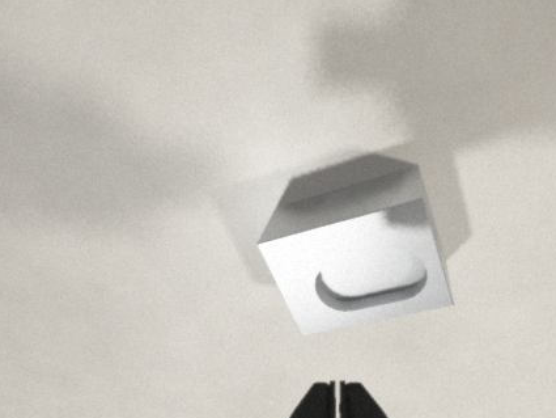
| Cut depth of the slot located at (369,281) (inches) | 0.3 |
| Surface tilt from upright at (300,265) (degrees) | 90 |
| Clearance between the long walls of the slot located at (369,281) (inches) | 0.9 |
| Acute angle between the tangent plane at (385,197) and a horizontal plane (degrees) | 90 |
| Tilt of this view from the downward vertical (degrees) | 28 |
